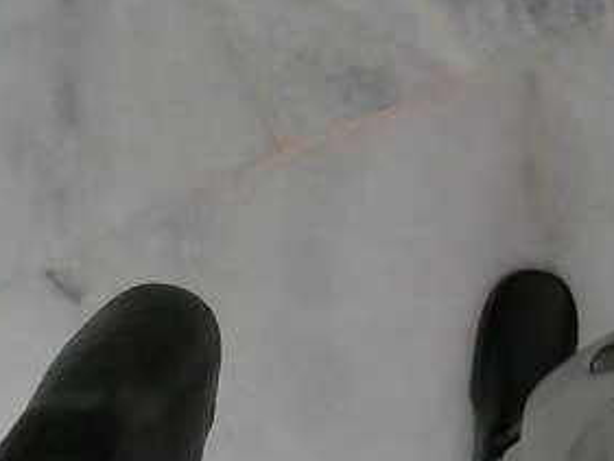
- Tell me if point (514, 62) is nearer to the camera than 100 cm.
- yes
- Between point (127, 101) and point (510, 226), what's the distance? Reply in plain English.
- Just about 28.6 cm.
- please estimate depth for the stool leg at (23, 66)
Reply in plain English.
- I can't find the stool leg in this picture.
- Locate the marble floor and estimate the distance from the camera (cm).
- (243, 49), 65.0 cm
